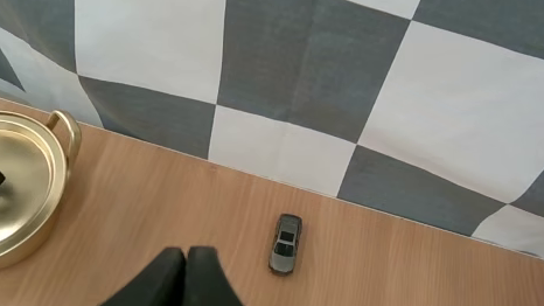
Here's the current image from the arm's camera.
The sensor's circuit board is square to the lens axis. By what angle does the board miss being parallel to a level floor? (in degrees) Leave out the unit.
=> 34
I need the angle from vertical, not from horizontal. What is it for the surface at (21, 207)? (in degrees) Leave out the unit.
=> 86
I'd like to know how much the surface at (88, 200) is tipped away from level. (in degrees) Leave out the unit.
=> 0
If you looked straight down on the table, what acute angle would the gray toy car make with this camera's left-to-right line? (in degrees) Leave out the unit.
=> 79
